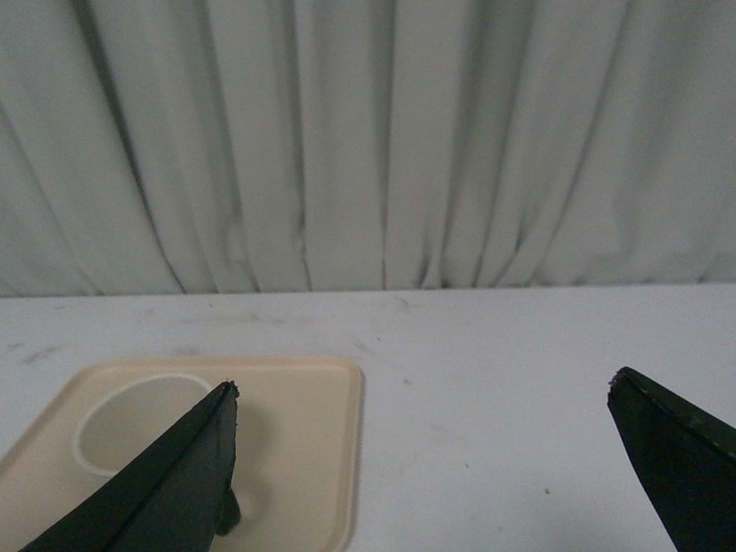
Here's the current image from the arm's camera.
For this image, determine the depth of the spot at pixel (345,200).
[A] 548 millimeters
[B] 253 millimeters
A
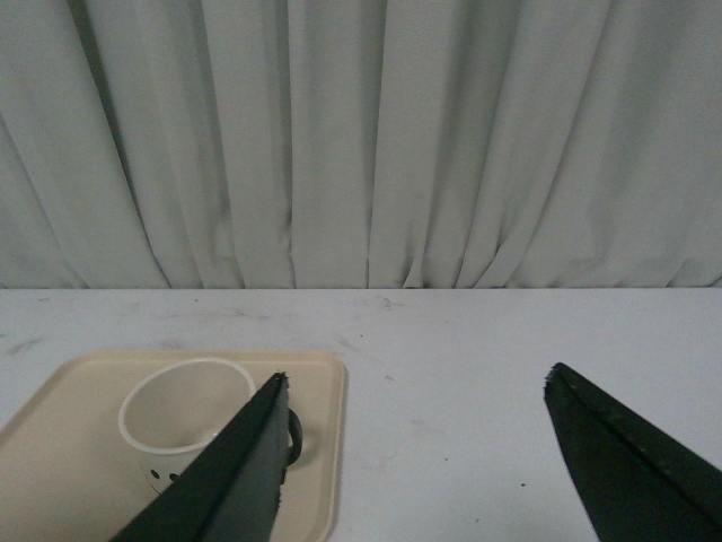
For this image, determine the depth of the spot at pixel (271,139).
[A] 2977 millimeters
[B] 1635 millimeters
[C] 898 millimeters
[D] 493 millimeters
D
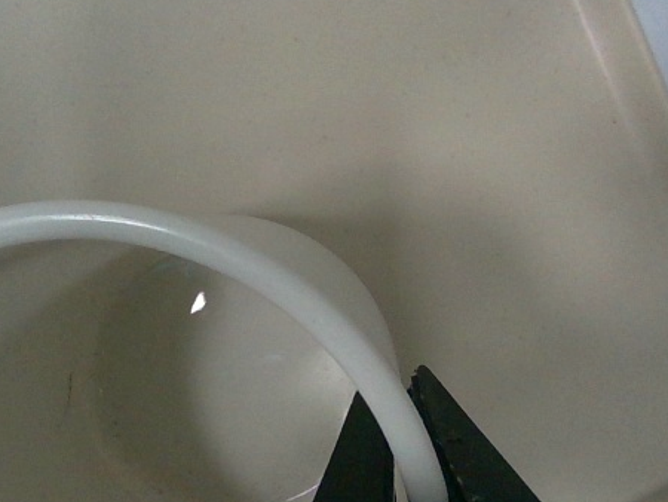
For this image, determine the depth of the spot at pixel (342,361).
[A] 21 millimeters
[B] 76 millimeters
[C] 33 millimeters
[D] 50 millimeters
B
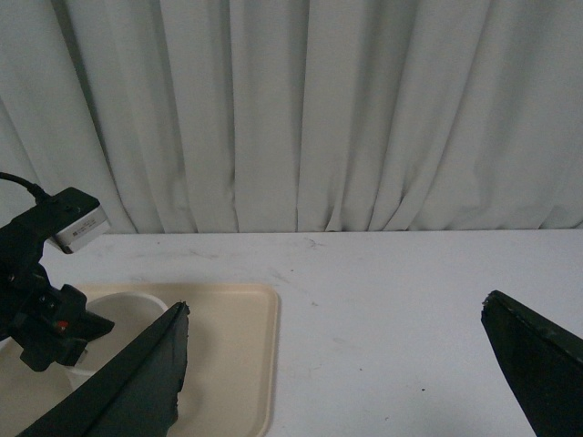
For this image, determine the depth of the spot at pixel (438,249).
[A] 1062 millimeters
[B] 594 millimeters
B
